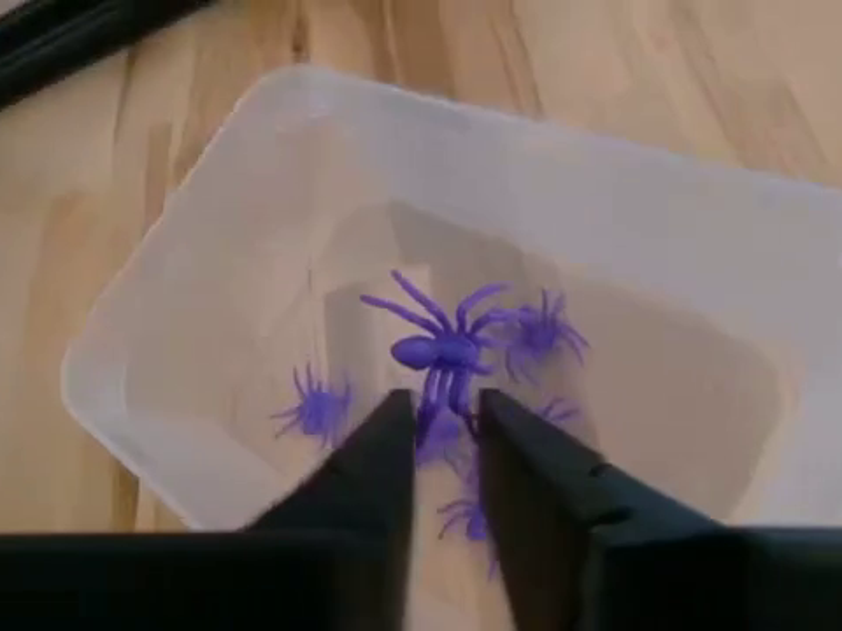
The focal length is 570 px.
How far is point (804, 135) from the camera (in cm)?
17.7
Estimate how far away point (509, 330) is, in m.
0.189
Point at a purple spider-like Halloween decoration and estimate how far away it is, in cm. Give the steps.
Position in the image: (537, 330)
Endpoints: (506, 355), (566, 323)
Apparent size = √((566 − 506)² + (355 − 323)²) = 68 px
Real size ≈ 2.2 cm
Depth = focal length × real size ÷ apparent size = 570 × 2.2 ÷ 68 = 18.4 cm
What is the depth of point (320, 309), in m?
0.221
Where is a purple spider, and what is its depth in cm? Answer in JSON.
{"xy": [320, 414], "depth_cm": 20.5}
